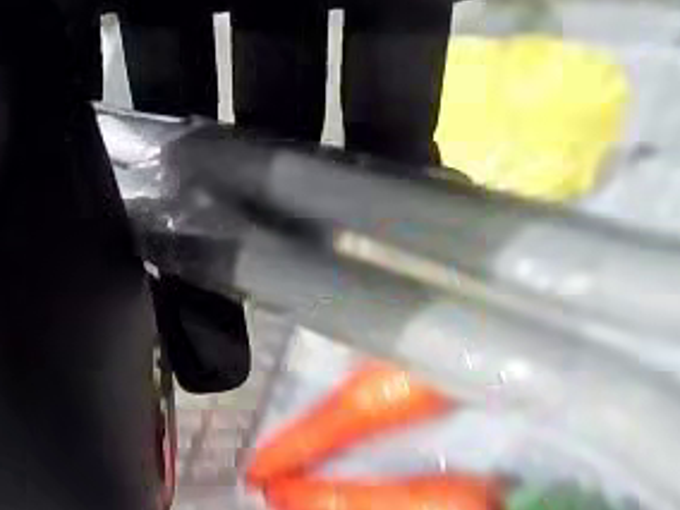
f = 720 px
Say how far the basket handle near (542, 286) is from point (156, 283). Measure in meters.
0.05
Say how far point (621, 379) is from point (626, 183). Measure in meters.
0.26
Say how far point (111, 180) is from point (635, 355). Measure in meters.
0.06
